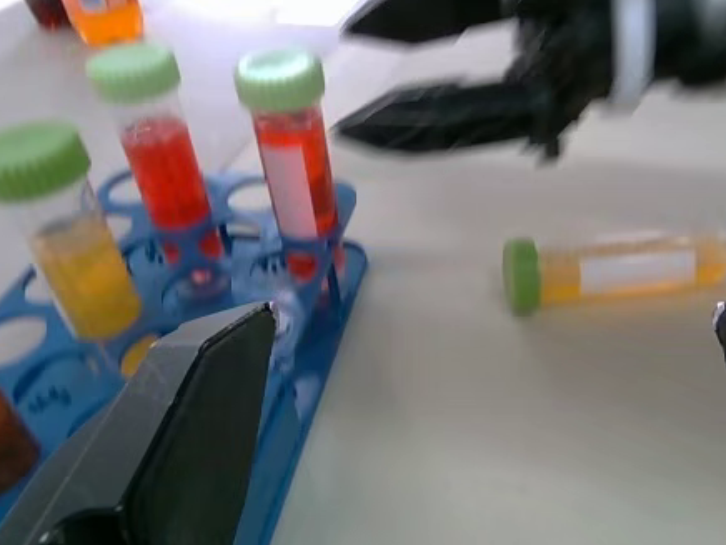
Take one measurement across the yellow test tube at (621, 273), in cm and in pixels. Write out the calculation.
True size ≈ 2.9 cm
Endpoints: (620, 238), (622, 298)
Apparent size = √((622 - 620)² + (298 - 238)²) = 60 px
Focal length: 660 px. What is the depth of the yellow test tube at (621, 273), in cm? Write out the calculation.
Distance from the camera = focal length × true size / apparent size = 660 × 2.9 / 60 = 31.9 cm
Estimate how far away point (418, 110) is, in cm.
24.4
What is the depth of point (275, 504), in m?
0.24
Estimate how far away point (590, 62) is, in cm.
24.7
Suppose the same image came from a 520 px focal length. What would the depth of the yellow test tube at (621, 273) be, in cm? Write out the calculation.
Distance from the camera = focal length × true size / apparent size = 520 × 2.9 / 60 = 25.1 cm
